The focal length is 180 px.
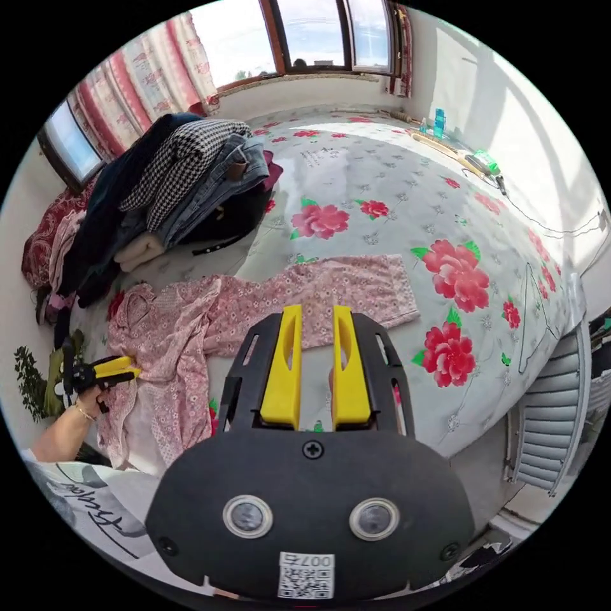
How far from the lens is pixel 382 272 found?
326 millimetres

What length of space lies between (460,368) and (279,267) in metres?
0.405

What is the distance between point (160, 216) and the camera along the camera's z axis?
0.275 meters

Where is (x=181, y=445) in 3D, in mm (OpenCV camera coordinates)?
(-251, 267, 244)

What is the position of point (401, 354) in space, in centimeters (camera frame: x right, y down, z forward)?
(16.0, 7.2, 27.3)

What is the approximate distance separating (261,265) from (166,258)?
1.078 ft

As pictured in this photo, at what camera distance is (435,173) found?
1.497ft

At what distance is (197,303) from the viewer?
0.328 m

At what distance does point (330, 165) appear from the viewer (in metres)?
0.491

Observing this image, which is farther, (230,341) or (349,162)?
(349,162)

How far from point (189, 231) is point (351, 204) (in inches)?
15.93

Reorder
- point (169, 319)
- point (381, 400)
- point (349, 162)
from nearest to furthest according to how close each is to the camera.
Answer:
point (381, 400)
point (169, 319)
point (349, 162)

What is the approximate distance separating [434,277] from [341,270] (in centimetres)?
20.0

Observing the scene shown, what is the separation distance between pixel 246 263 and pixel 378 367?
1.183ft

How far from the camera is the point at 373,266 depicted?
1.083ft

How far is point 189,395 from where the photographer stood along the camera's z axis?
0.923 feet

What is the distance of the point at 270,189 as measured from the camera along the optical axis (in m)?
0.397

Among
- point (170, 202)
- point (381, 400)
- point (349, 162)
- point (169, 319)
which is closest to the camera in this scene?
point (381, 400)

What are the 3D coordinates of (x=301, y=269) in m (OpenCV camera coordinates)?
(-0.010, -0.082, 0.344)

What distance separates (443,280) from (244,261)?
1.425 feet

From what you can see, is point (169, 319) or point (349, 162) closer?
point (169, 319)

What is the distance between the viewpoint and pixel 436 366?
0.256 meters
